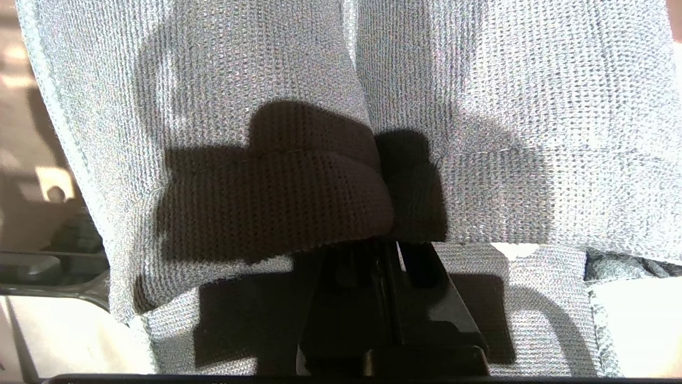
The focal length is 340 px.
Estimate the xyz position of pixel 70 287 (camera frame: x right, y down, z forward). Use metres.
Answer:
(-0.231, 0.081, 0.290)

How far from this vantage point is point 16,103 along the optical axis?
0.482 metres

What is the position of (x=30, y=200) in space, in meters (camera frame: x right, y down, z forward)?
(-0.474, 0.013, 0.519)

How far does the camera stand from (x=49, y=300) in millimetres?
279

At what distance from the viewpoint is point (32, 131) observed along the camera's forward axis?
49.2cm

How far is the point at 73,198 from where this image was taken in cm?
51.7

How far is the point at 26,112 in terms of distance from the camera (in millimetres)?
486

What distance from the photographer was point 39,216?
525 mm

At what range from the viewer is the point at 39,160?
50.3 cm

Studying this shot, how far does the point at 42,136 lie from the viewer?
0.494 m

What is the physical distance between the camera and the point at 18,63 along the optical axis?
0.468 metres

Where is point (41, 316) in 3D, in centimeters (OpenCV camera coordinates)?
(-25.0, 10.4, 28.4)
